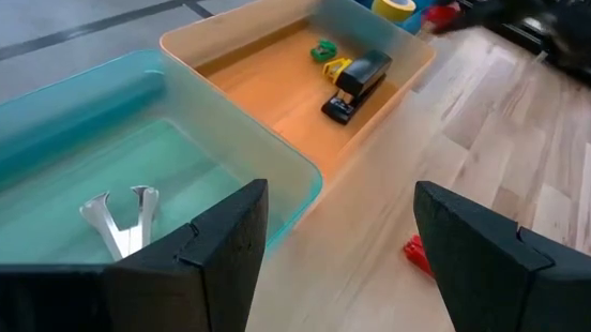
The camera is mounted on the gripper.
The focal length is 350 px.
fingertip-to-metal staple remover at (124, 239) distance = 18.9 centimeters.
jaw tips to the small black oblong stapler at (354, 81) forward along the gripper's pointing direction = 25.9 centimeters.
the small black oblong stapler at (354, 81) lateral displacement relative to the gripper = Right 3.3 centimeters.
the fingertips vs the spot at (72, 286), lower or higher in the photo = Higher.
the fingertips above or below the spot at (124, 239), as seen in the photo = Above.
